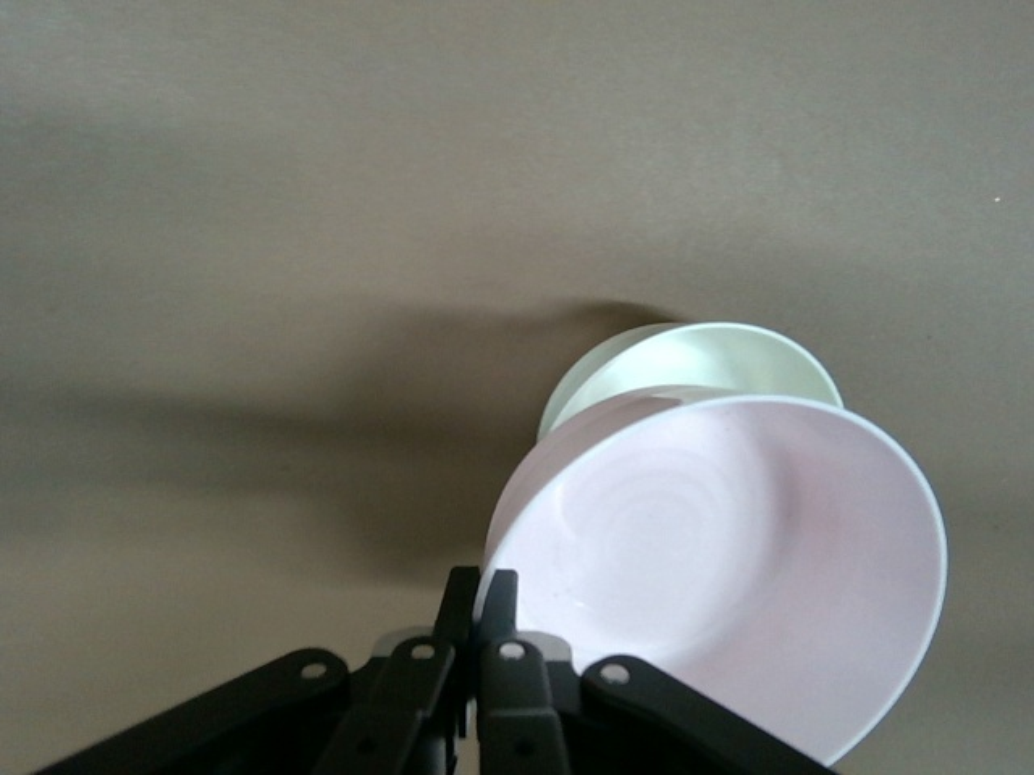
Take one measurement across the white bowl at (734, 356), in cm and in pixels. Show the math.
Actual span ≈ 9.4 cm
Edge pixels: (557, 386), (816, 358)
Span in pixels = √((816 - 557)² + (386 - 358)²) = 261 px
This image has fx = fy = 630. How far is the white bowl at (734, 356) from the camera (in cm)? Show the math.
Depth = focal length × actual span / span in pixels = 630 × 9.4 / 261 = 22.7 cm
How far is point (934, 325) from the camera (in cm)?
26.0
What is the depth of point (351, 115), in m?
0.201
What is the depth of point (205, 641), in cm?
25.7
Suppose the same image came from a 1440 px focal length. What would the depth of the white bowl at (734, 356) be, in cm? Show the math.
Depth = focal length × actual span / span in pixels = 1440 × 9.4 / 261 = 51.9 cm
